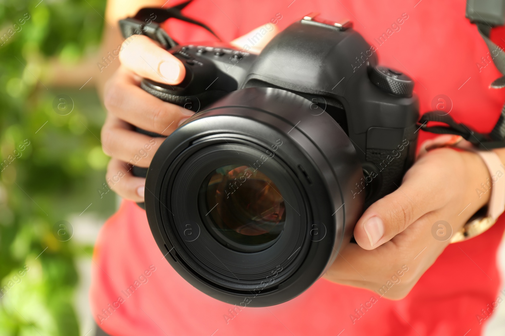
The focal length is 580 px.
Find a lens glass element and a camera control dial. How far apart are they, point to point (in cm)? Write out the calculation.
Lens glass element: at (243, 206), depth ≈ 29.0 cm
Camera control dial: at (392, 81), depth ≈ 28.7 cm
Difference across the image ≈ 9.6 cm
Depth difference = 29.0 - 28.7 = 0.3 cm
Straight-line distance = √(difference across the image² + depth difference²) = √(9.6² + 0.3²) = 9.6 cm
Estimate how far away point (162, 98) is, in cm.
31.4
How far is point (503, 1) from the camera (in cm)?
27.7
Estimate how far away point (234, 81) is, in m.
0.307
